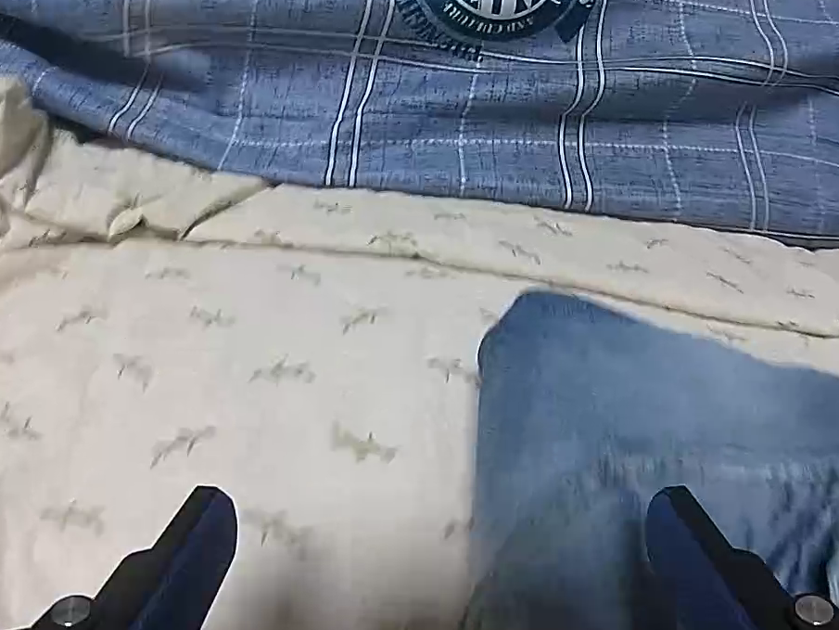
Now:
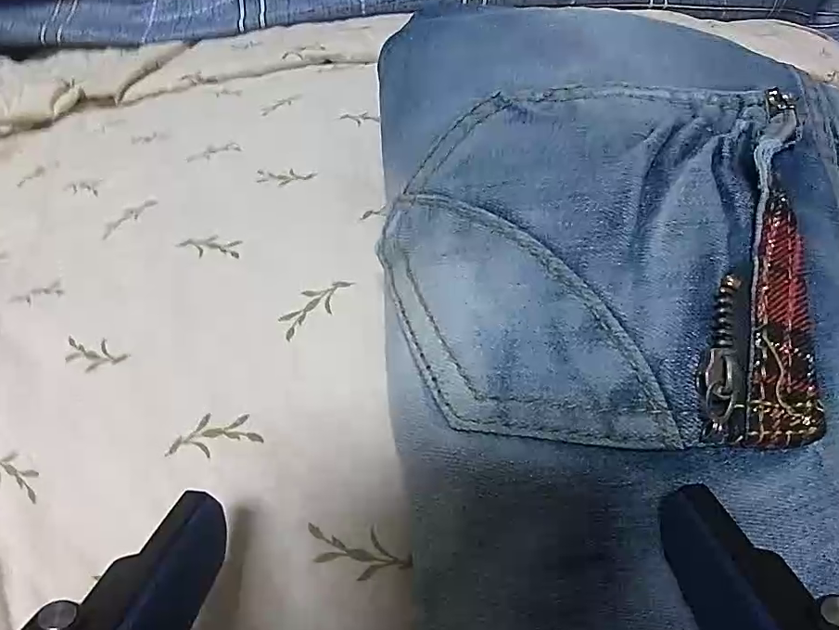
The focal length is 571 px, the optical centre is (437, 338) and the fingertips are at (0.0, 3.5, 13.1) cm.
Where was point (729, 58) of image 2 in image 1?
[830, 401]
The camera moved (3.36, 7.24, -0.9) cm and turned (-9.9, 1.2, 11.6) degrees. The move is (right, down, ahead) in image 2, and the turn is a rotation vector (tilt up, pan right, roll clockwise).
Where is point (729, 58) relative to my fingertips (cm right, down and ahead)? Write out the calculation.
Match in image 1: (830, 401)
Lens distortion: too large to triangulate
Depth ≈ 16.5 cm
Right of the camera ≈ 10.3 cm
Down from the camera ≈ -9.9 cm
From the fingertips = (right, down, depth) - fingertips = (10.3, -9.9, 16.5) - (0.0, 3.5, 13.1) = (10.3, -13.4, 3.4) cm
Between the fingers? no
